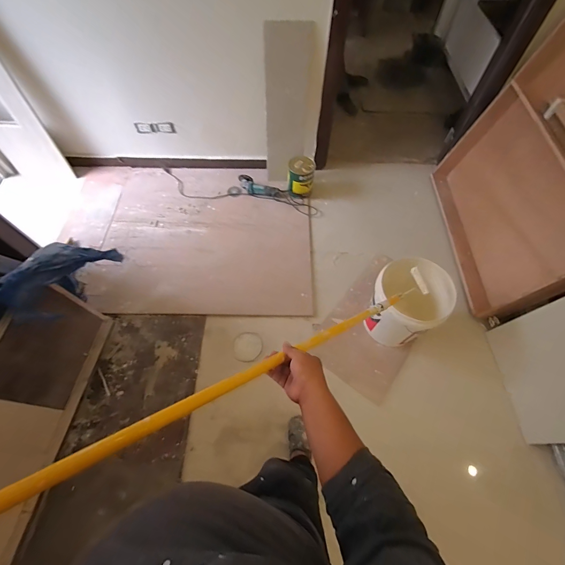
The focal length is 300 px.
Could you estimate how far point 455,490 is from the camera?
1.461m

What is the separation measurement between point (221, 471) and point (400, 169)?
1.994m

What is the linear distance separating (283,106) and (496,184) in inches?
48.96

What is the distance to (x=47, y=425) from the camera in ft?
3.736

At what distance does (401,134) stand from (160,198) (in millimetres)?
1902

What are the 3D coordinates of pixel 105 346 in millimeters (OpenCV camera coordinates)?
(-818, 298, 1381)

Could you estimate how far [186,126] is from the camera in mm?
1859

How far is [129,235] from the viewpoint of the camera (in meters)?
1.720

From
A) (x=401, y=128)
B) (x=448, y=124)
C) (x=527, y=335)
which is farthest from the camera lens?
(x=401, y=128)

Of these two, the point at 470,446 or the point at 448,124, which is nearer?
the point at 470,446

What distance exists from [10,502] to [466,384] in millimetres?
1707

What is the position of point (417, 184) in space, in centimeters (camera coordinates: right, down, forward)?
(85.8, -62.4, 189.6)

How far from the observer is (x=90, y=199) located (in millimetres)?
1831

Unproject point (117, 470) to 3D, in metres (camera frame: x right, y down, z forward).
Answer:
(-0.654, 0.748, 1.187)

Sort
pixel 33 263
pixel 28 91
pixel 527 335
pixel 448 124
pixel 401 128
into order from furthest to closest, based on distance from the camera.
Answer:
pixel 401 128 > pixel 448 124 > pixel 28 91 > pixel 527 335 > pixel 33 263

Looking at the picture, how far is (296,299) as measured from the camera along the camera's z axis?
1557mm

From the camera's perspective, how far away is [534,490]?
1.204 meters

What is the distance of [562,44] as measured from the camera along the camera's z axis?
4.595 feet

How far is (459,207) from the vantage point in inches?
73.32

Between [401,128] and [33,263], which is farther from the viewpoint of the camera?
[401,128]

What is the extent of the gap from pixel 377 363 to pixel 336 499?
3.519 feet

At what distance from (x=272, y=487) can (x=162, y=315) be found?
1187mm

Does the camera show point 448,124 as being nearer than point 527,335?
No
